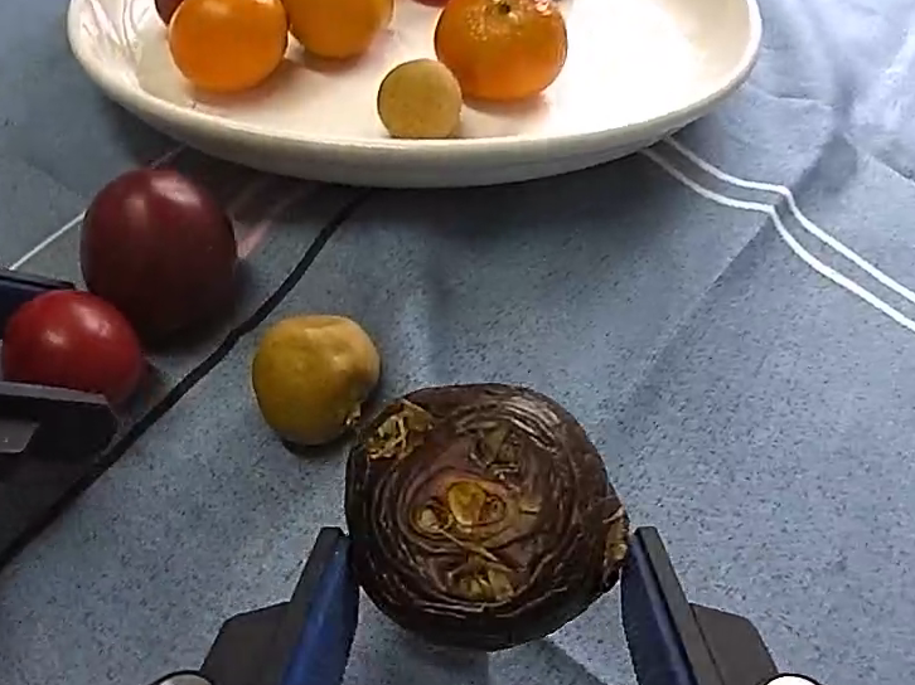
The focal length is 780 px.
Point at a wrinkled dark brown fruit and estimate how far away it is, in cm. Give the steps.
Position in the image: (483, 509)
Endpoints: (350, 530), (619, 503)
Size in the image = √((619 − 350)² + (530 − 503)²) = 270 px
Real size ≈ 4.2 cm
Depth = focal length × real size ÷ size in the image = 780 × 4.2 ÷ 270 = 12.1 cm
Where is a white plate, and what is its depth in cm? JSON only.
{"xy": [664, 27], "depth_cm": 28.3}
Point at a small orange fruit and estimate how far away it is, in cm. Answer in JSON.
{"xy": [503, 43], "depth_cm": 22.5}
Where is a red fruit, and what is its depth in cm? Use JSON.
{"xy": [154, 237], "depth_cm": 16.5}
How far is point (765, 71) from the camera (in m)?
0.294
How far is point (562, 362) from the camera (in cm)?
18.8
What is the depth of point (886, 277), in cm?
22.4
